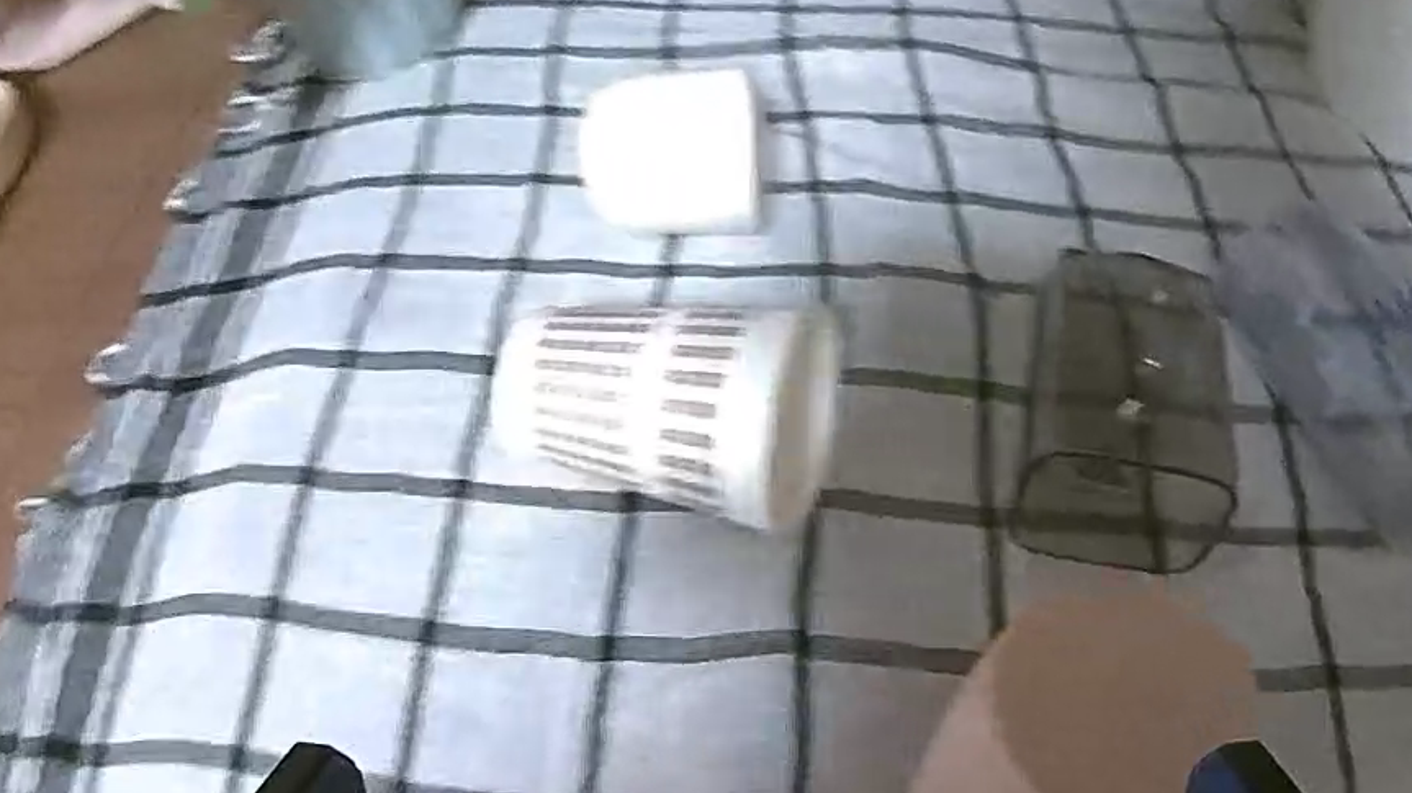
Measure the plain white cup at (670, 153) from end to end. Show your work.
Physical size ≈ 6.3 cm
Opposite edges: (670, 72), (670, 236)
Size in pixels = 236 − 72 = 164 px
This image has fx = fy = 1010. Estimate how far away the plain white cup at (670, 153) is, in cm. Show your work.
Depth = focal length × physical size / size in pixels = 1010 × 6.3 / 164 = 38.8 cm
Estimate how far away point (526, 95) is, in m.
0.462
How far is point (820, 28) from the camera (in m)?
0.486
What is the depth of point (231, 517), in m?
0.331
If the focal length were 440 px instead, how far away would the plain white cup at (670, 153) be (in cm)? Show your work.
Depth = focal length × physical size / size in pixels = 440 × 6.3 / 164 = 16.9 cm
